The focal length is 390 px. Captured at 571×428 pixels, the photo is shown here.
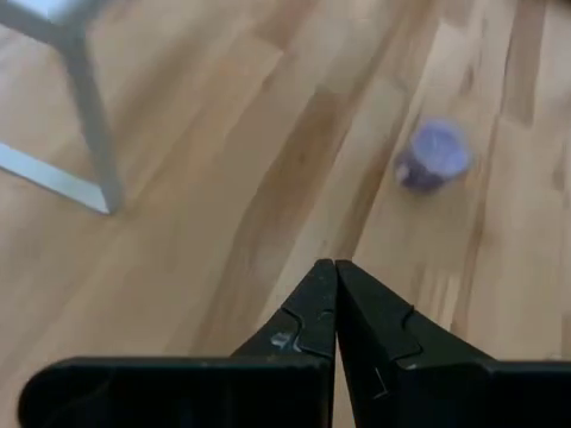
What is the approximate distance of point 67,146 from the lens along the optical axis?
0.905 feet

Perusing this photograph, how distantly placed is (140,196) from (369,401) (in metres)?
0.24

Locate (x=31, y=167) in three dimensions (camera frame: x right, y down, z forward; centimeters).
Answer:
(-17.1, -3.2, 26.3)

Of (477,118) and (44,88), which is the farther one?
(477,118)

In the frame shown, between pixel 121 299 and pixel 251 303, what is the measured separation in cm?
8.1

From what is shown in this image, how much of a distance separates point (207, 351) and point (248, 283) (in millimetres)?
50

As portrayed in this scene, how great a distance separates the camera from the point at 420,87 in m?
0.39

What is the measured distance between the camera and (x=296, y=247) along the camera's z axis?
0.929ft

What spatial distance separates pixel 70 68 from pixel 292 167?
18.3cm

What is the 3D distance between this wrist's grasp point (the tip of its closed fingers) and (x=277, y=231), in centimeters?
17.7

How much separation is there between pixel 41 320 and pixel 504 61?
1.706ft

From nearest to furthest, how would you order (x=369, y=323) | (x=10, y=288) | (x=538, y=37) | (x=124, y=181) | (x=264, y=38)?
(x=369, y=323), (x=10, y=288), (x=124, y=181), (x=264, y=38), (x=538, y=37)

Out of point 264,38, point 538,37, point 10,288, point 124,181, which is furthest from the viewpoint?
point 538,37

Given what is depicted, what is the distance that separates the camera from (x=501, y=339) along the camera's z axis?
28.9cm

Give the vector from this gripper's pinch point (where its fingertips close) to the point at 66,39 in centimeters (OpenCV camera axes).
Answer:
(-9.3, -8.3, 3.2)

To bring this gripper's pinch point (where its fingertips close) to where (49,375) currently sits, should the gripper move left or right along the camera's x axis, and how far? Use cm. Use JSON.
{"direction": "left", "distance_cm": 3.5}

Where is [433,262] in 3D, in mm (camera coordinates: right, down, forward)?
(119, 39, 305)

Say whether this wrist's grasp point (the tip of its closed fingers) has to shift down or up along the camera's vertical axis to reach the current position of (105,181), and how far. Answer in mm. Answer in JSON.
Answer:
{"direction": "up", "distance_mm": 40}

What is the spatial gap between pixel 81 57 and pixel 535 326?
35.3cm

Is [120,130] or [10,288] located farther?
[120,130]

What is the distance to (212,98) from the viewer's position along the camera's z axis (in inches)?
12.76

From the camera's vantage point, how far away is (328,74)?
14.49 inches

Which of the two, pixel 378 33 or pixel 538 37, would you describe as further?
pixel 538 37

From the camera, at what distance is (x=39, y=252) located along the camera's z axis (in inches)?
9.53

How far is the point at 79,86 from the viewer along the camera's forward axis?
16.4 cm

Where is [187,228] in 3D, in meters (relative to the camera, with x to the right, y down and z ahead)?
(-0.068, 0.010, 0.270)

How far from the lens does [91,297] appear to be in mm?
238
